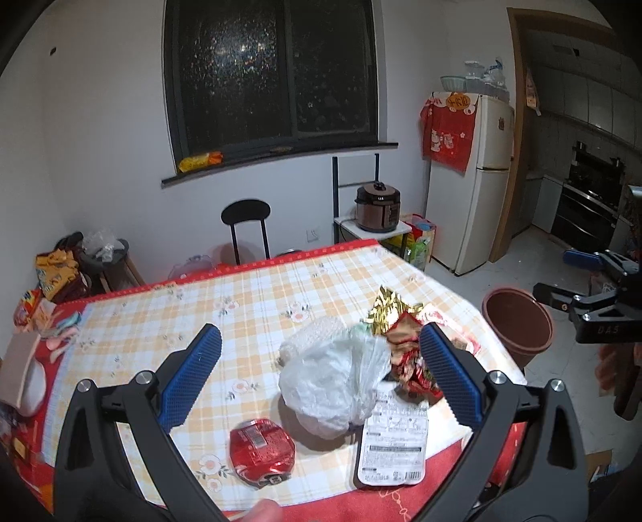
Query: Work out how far the white fridge near (474, 181) is from the camera's viewpoint. Give it in mm. Number only.
Result: 1371
Query: Work out how far the checked table near (201, 305) is from the camera's viewpoint. Give it in mm. Number only.
Result: 583
Query: Work out how far the flat white printed packet near (393, 442) is from the camera's viewpoint. Give it in mm. Number only.
Result: 274
Query: Work out how far the rice cooker near (378, 207) is from the camera's viewpoint. Give it in mm. Number only.
Result: 1386
Query: Work out how far the black chair near (246, 212) is from the camera's viewpoint. Give it in mm. Number only.
Result: 1151
Query: Work out how far the crushed red can near (263, 448) is from the camera's viewpoint. Give it in mm. Number only.
Result: 271
